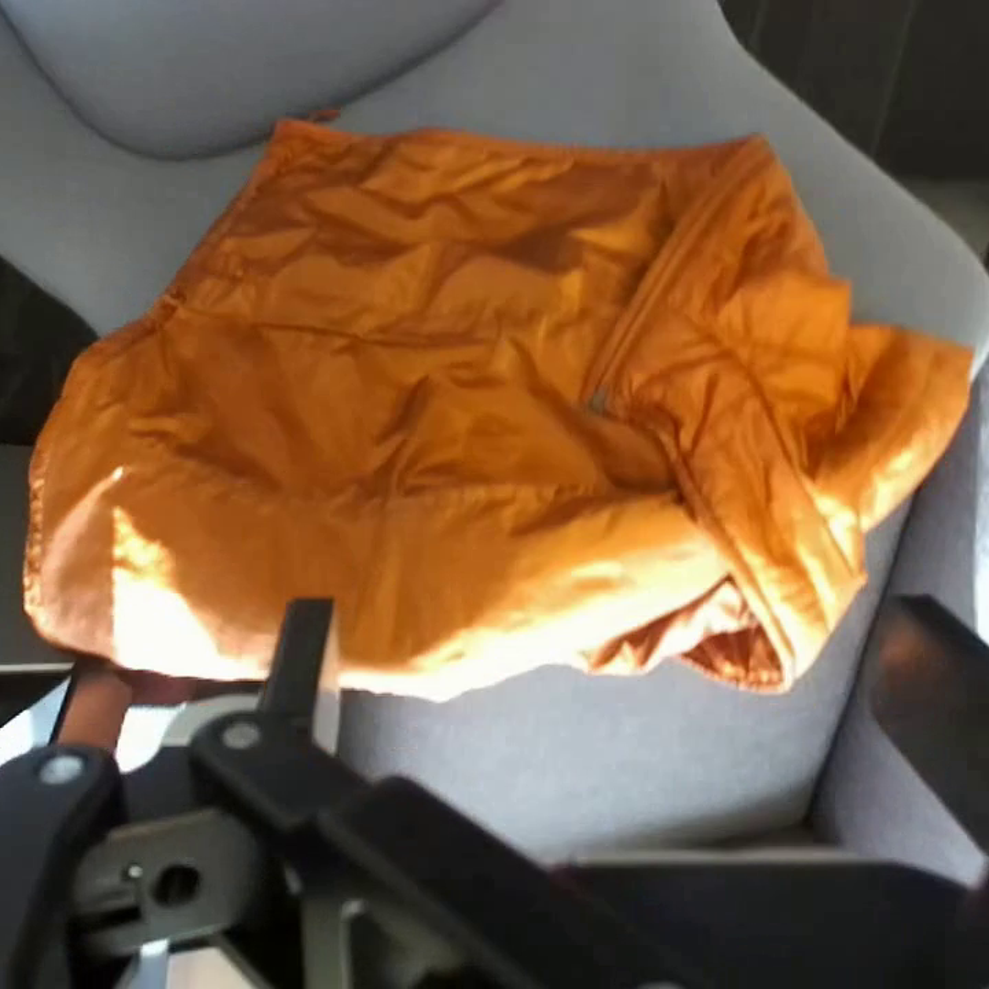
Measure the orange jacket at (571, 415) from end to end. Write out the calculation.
Actual size ≈ 56.1 cm
Edges: (61, 399), (952, 428)
Size in the image = √((952 - 61)² + (428 - 399)²) = 891 px
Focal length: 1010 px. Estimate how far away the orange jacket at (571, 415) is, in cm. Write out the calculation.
Distance from the camera = focal length · actual size / size in the image = 1010 · 56.1 / 891 = 63.6 cm
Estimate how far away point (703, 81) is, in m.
0.76
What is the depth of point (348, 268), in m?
0.74
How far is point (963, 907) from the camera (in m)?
0.09
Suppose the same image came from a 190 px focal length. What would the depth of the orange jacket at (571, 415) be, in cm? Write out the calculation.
Distance from the camera = focal length · actual size / size in the image = 190 · 56.1 / 891 = 12.0 cm
